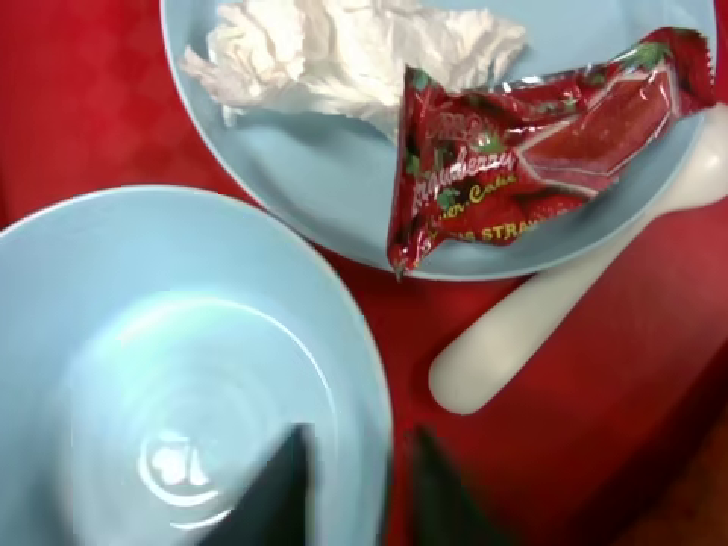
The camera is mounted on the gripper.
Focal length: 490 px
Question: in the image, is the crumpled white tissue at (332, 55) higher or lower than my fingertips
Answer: The crumpled white tissue at (332, 55) is higher in the image.

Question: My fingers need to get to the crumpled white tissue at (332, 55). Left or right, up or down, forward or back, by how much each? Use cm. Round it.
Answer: Estimate: 1 cm to the left, 7 cm up and 10 cm forward.

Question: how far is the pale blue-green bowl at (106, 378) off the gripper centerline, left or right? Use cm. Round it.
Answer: Just about 7 cm to the left.

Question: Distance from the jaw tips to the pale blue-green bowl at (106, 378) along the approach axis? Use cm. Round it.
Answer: Looks like 4 cm.

